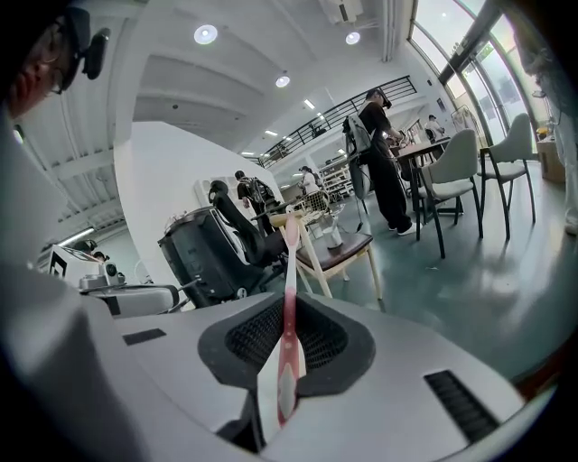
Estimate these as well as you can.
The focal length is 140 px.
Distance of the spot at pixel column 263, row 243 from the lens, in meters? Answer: 1.035m.
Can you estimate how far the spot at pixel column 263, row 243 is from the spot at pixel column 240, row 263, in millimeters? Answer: 643mm.
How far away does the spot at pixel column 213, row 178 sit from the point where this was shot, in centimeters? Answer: 267.9cm.
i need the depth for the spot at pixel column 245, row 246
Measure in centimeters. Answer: 114.6cm.
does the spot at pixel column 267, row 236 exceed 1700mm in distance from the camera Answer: No.
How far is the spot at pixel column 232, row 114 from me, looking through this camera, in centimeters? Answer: 524.1cm.
